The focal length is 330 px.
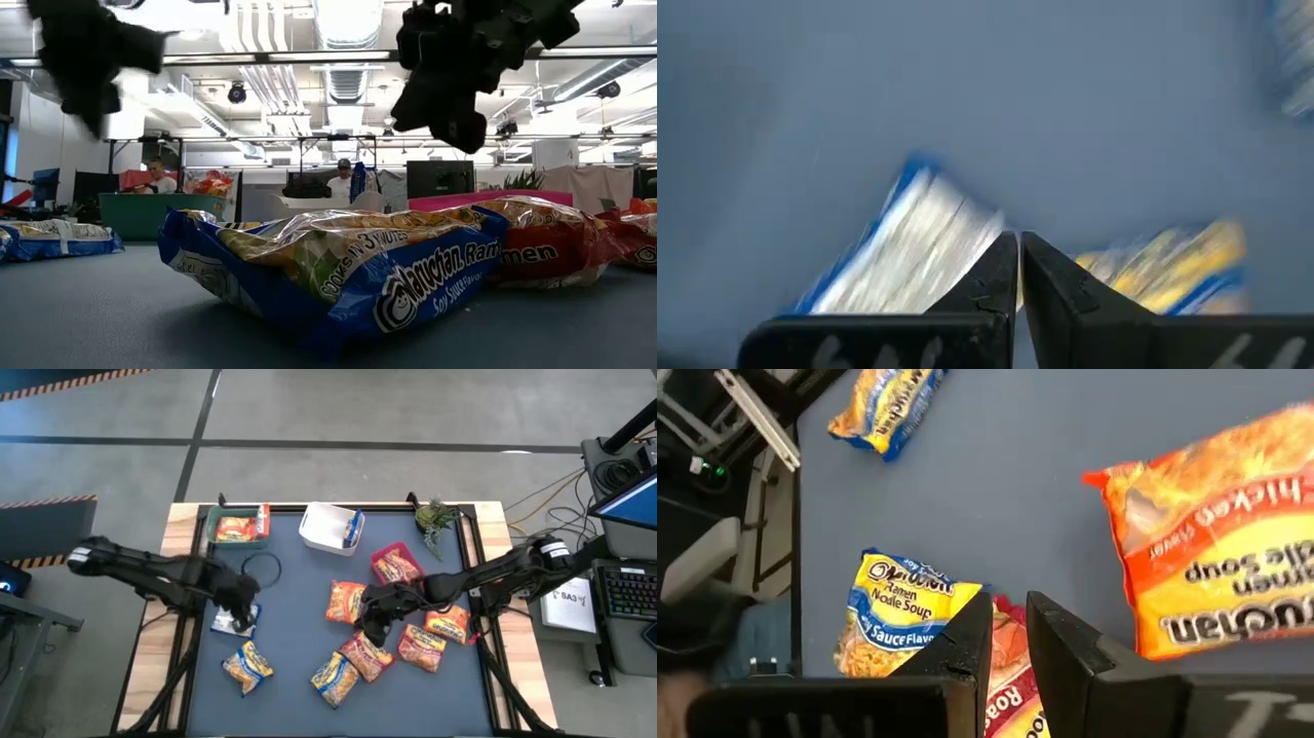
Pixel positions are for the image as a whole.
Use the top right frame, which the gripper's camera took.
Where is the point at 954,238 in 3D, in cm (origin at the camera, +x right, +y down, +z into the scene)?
(-2.0, 2.9, 19.2)

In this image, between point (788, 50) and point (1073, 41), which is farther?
point (1073, 41)

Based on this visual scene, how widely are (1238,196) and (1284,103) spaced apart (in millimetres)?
77

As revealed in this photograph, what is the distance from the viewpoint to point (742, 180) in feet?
0.636

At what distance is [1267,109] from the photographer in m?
0.250

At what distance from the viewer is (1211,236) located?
22.4 centimetres

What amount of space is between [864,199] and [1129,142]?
0.601 ft

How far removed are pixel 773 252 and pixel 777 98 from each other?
9.3 cm

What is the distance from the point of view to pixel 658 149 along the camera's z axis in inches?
7.28

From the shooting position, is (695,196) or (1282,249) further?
(1282,249)

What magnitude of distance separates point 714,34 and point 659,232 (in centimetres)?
11.8

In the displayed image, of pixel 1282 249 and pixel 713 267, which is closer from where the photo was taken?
pixel 713 267

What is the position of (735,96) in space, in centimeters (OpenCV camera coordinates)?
(-14.5, -5.2, 18.8)

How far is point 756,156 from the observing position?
194mm

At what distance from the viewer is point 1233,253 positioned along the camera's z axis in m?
0.239

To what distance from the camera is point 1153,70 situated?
9.07 inches

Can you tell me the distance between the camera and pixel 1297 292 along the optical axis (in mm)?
275

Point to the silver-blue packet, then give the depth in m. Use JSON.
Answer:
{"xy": [914, 246], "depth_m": 0.190}
